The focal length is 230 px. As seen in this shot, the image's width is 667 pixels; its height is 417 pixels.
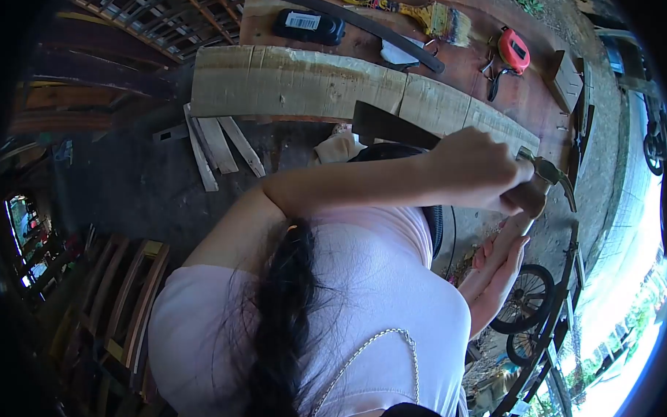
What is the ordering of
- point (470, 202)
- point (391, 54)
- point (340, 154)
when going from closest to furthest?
point (470, 202) → point (391, 54) → point (340, 154)

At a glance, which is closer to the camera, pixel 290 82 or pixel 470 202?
pixel 470 202

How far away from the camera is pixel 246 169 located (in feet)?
4.309

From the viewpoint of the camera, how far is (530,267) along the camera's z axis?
1.372 metres

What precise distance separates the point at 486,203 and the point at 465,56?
26.6cm

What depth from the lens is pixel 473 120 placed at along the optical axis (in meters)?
0.280

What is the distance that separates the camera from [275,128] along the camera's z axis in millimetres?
1166

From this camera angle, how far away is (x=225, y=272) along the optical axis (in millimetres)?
138

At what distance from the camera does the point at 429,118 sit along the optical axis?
291 millimetres

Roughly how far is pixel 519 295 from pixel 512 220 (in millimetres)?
1622

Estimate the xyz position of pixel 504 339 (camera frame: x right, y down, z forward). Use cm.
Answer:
(177.3, 136.0, 151.3)

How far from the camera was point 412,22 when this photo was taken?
240mm

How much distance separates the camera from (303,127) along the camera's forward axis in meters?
1.157

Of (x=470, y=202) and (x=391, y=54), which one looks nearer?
(x=470, y=202)

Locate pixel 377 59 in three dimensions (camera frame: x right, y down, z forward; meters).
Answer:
(0.063, -0.220, 0.274)

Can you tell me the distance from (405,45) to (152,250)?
214.3cm

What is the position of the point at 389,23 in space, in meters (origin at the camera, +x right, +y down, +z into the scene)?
(0.083, -0.283, 0.247)

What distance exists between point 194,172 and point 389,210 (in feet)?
4.829

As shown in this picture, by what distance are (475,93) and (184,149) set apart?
1577 mm

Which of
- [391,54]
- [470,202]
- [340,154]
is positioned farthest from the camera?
[340,154]

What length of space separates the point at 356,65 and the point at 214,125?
1121mm

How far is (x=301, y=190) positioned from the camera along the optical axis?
0.820 ft
